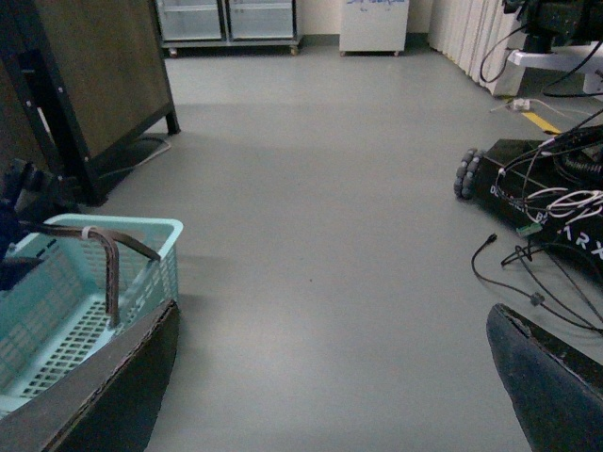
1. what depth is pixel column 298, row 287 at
Approx. 88.8 cm
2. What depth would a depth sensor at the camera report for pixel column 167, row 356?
Approx. 9.1 cm
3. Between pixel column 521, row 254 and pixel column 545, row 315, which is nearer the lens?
Pixel column 545, row 315
